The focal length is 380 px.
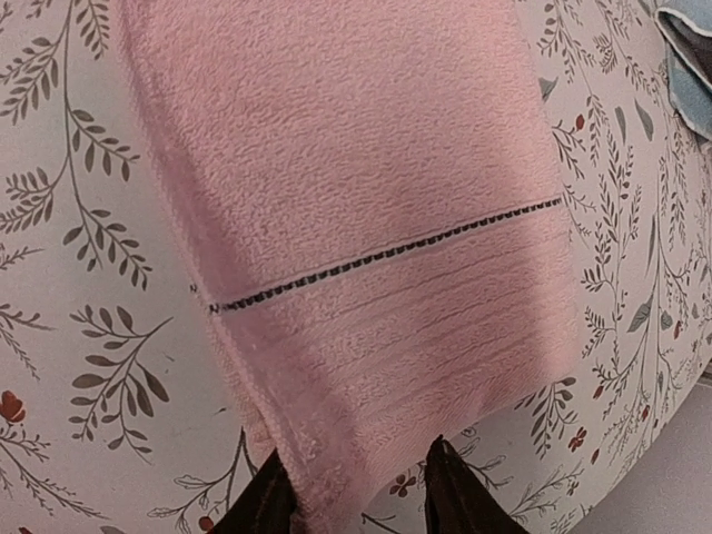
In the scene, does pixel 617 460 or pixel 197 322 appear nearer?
pixel 197 322

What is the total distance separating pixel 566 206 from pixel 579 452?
0.501 ft

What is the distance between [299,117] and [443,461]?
0.101m

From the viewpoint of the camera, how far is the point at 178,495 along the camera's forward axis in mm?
104

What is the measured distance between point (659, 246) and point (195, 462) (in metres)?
0.289

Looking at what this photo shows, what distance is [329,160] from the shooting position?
0.111 metres

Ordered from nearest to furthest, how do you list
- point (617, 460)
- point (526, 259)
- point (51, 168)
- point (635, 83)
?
point (51, 168), point (526, 259), point (635, 83), point (617, 460)

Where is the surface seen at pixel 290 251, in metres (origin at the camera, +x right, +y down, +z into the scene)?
(-0.020, -0.004, 0.111)

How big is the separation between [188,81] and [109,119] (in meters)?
0.026

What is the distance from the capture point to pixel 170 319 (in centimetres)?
10.1

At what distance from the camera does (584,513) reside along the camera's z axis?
0.691 feet

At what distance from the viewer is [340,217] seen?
115mm

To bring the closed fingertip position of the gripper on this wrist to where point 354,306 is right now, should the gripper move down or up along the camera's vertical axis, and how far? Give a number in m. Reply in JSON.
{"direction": "up", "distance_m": 0.039}

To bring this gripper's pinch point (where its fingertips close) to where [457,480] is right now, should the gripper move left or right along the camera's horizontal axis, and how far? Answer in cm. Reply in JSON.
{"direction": "right", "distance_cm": 2.0}

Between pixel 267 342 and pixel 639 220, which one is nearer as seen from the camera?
pixel 267 342

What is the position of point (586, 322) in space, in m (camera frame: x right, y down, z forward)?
(0.121, 0.030, 0.173)

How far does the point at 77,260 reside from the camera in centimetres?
8.9

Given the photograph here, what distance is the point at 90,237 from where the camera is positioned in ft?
0.295

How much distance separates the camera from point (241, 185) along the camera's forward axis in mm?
103

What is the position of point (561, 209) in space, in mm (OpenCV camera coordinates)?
(92, -25, 154)

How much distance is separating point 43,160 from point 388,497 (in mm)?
173

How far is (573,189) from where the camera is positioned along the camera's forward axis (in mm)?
160

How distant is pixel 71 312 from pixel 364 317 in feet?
0.303

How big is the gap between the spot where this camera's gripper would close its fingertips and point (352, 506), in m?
0.052

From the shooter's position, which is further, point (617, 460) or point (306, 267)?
point (617, 460)

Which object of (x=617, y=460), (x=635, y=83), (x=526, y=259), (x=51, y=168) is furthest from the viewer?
(x=617, y=460)

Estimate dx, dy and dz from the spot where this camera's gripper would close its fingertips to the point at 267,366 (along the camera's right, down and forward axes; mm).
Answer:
(-29, -21, 18)
